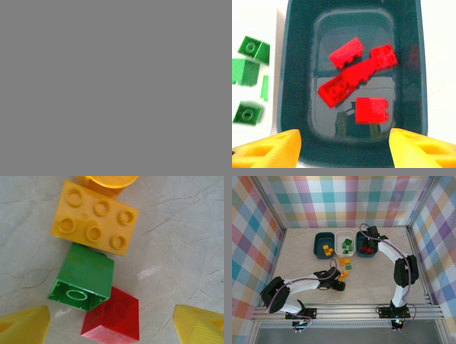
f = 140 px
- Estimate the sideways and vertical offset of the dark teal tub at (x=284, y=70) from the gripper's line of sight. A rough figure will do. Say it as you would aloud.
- Seven centimetres left / two centimetres up.
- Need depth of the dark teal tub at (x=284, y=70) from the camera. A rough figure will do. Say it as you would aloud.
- Sixteen centimetres.
